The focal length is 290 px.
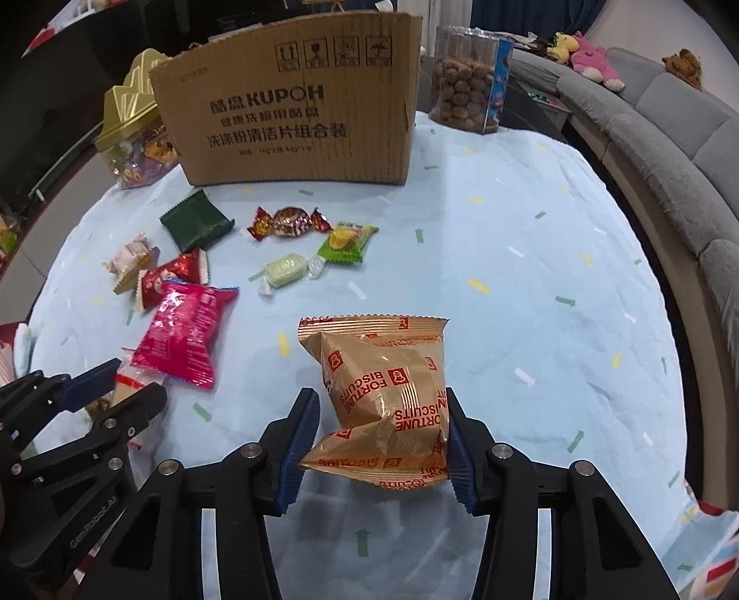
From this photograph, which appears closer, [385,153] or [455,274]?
[455,274]

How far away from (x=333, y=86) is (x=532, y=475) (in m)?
0.239

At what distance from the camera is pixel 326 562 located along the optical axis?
94 mm

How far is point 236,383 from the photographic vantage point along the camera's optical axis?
0.148m

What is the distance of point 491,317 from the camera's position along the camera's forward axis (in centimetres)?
16.6

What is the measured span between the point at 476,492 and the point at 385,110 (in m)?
0.224

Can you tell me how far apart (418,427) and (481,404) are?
6.9cm

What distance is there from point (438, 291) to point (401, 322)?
67mm

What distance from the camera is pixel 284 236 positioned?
21.1cm

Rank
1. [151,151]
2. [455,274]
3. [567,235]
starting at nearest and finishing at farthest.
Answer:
[455,274] → [567,235] → [151,151]

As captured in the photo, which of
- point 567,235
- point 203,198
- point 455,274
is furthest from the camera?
point 203,198

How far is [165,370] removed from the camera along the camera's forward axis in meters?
0.138

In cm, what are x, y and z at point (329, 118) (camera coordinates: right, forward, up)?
(-3.1, 19.4, 13.9)

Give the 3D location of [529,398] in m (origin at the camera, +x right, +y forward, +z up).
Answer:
(0.087, 0.136, -0.053)

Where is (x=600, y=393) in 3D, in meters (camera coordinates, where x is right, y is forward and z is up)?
(0.141, 0.132, -0.055)

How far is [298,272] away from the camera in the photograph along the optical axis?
18.3cm

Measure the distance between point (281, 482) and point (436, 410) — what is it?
2.08 inches

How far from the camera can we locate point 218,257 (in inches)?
8.04

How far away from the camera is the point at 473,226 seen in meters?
0.212

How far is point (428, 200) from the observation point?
0.230 metres

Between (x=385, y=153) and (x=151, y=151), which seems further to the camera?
(x=151, y=151)

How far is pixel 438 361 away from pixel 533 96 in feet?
5.946

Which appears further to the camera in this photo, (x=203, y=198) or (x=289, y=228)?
(x=203, y=198)
